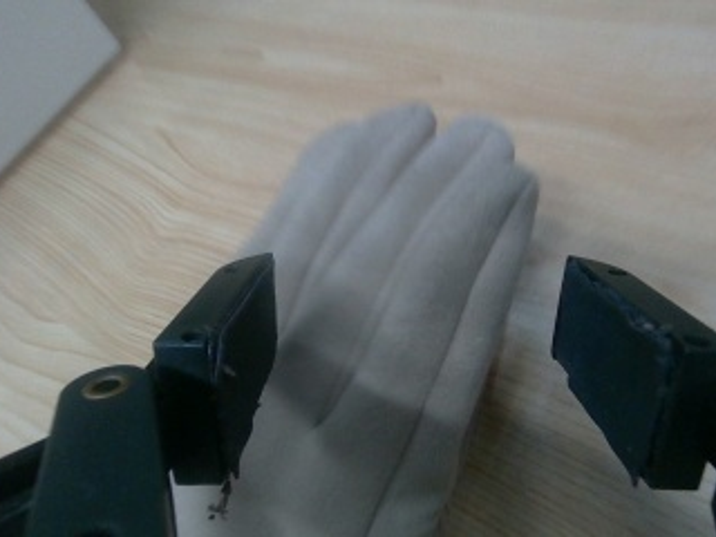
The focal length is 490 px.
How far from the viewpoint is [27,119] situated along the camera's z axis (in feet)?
0.83

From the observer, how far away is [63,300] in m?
0.20

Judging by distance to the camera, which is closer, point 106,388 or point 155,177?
point 106,388

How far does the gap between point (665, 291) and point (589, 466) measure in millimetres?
52

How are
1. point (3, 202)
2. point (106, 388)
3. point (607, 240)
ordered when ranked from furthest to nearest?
point (3, 202) → point (607, 240) → point (106, 388)

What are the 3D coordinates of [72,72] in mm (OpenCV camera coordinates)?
(-154, -106, 264)

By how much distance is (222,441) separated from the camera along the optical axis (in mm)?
73

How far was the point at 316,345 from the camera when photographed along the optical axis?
0.422ft

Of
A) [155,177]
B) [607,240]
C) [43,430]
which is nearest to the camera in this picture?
[607,240]

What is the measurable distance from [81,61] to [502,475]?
11.32 inches

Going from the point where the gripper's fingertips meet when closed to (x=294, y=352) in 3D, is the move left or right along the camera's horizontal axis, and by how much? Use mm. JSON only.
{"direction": "left", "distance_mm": 28}

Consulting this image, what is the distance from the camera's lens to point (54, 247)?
8.52 inches

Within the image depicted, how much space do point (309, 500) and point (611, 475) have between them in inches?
2.81

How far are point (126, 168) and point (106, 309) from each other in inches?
2.95

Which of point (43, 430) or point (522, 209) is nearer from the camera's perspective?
point (522, 209)

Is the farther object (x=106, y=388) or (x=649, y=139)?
(x=649, y=139)

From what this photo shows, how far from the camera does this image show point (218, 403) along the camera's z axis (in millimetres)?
71

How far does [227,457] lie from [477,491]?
7.1 centimetres

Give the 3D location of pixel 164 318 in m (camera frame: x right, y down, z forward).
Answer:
(-0.070, 0.018, 0.178)

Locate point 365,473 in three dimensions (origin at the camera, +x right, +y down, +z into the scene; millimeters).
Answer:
(2, 44, 104)

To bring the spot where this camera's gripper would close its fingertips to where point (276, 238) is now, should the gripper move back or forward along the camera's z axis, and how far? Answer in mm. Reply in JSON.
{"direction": "forward", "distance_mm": 62}

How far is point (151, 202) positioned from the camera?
0.21m

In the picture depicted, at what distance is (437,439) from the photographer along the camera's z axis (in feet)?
0.34

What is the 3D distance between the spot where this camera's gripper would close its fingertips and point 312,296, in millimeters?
42

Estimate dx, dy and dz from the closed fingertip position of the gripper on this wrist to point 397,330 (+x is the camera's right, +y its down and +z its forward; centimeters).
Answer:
(-0.1, 0.9, 1.0)

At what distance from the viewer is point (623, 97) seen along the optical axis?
0.17 meters

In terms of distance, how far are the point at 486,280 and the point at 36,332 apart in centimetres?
17.5
